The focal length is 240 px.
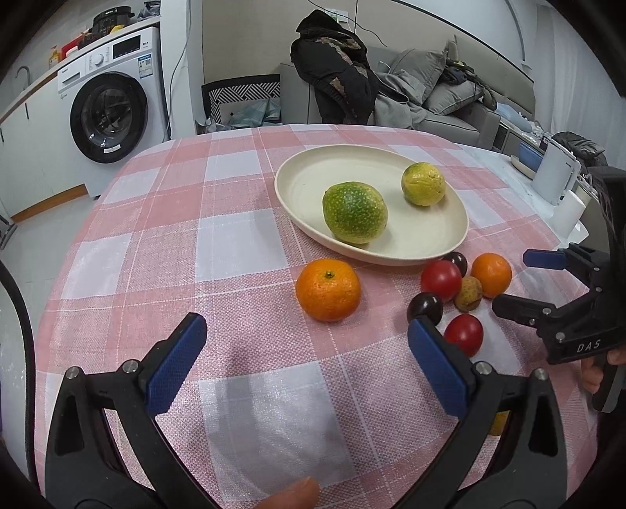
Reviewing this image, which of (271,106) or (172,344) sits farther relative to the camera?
(271,106)

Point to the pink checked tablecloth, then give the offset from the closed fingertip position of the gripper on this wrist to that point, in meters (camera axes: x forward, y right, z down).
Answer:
[164, 243], offset (0.058, -0.127, -0.036)

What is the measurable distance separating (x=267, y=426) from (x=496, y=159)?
3.674ft

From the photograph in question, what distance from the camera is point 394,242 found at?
0.649 ft

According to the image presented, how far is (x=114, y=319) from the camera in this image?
130 mm

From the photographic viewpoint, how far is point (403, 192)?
0.255 m

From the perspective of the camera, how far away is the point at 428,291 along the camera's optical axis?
5.85 inches

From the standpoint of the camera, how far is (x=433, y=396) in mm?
110

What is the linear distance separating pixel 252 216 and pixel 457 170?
1.127 feet

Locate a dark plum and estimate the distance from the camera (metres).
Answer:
(424, 307), 0.136 metres

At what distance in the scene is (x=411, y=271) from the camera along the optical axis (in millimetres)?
181

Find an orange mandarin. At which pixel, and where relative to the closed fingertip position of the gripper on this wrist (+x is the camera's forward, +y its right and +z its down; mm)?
[327, 289], offset (0, 12, -10)

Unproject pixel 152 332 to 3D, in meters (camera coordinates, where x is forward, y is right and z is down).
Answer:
(0.130, -0.104, 0.059)

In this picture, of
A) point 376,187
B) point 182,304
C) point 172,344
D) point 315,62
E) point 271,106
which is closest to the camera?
point 172,344

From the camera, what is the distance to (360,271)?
7.05 inches

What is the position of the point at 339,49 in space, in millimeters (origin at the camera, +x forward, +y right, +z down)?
(718, 129, -779)

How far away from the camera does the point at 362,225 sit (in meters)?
0.165

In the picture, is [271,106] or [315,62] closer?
[315,62]

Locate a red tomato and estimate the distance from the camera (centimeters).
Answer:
(463,334), 11.5 centimeters

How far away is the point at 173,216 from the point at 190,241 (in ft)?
0.159

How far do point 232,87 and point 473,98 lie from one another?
61.90 inches
